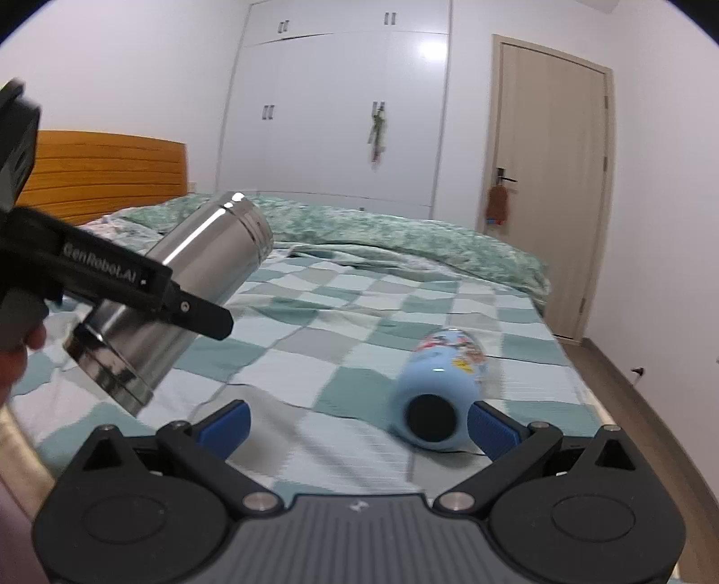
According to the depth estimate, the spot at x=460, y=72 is 1.67 metres from the camera.
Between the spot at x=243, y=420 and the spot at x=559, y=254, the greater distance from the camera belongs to the spot at x=559, y=254.
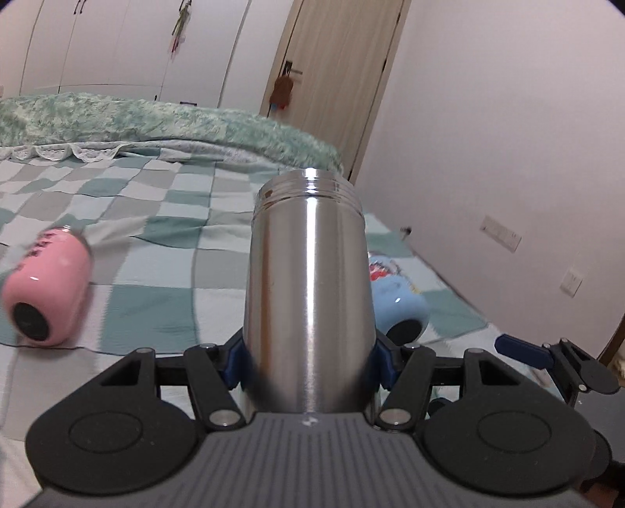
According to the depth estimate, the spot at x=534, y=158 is 1.02 metres from the camera.
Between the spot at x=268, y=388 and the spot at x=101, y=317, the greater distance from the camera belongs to the spot at x=101, y=317.
